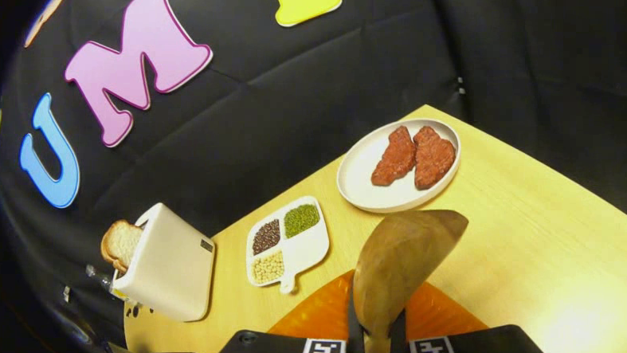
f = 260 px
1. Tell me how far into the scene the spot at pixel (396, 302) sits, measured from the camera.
3.3 inches.
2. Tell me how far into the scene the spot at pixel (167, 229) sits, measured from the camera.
16.1 inches.
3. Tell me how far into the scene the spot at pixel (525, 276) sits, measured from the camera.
6.3 inches.
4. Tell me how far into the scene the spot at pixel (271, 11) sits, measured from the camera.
17.6 inches.
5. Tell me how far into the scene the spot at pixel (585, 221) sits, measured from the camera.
5.6 inches.
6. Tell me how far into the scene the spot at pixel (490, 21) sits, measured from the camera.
16.5 inches.
